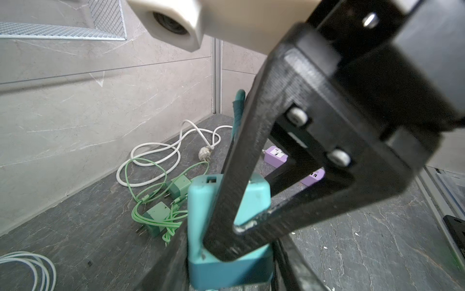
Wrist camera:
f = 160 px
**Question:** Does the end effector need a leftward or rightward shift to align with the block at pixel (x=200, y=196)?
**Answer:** left

